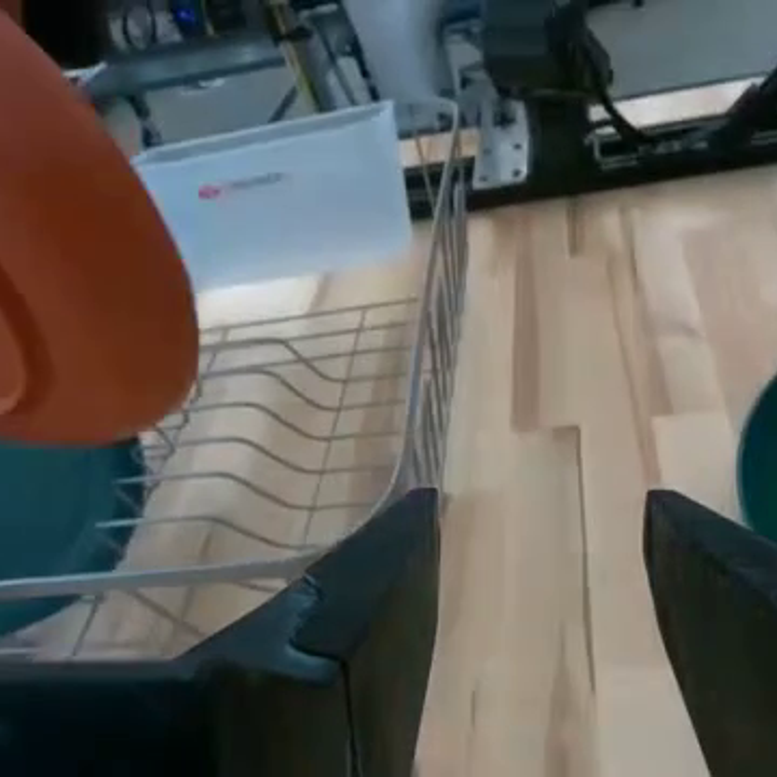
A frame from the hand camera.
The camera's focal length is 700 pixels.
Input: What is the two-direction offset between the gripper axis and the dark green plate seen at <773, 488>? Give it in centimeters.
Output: 12.9 centimetres right, 10.1 centimetres down.
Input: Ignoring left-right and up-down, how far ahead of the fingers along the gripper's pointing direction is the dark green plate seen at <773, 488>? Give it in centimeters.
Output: 20.3 centimetres.
